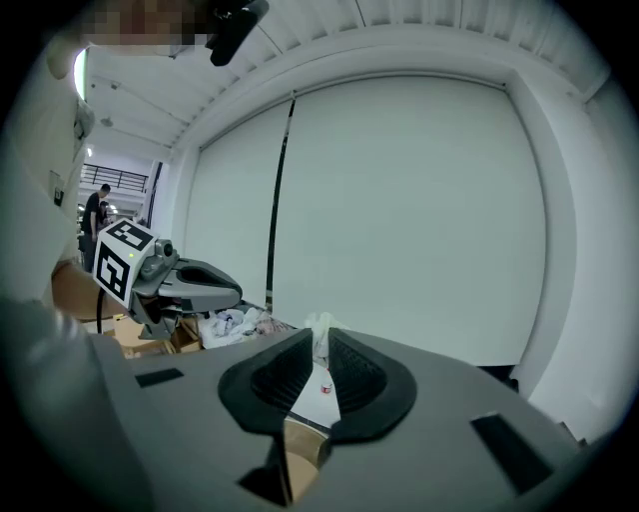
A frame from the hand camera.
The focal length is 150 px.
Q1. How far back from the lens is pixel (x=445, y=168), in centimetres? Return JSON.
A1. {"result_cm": 58.9}

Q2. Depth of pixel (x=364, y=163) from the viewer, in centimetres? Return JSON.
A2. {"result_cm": 76.9}

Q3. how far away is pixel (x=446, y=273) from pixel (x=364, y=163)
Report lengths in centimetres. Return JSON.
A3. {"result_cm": 73.2}

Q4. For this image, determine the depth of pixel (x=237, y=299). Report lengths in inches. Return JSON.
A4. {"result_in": 6.9}

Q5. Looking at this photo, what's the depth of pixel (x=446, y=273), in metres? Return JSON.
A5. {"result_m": 0.614}

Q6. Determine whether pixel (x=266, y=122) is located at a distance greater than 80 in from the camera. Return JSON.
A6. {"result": false}

